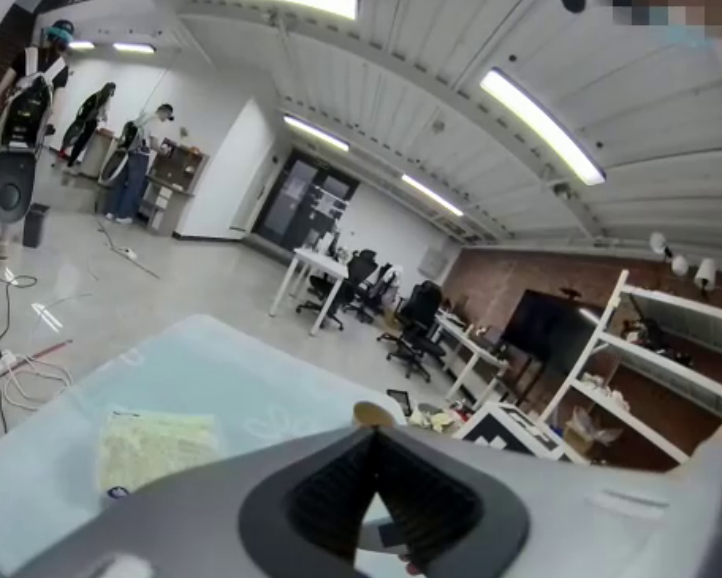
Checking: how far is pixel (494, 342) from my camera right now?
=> about 2.72 meters
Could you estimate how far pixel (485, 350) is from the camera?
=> about 2.70 meters
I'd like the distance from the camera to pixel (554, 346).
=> about 1.88 meters
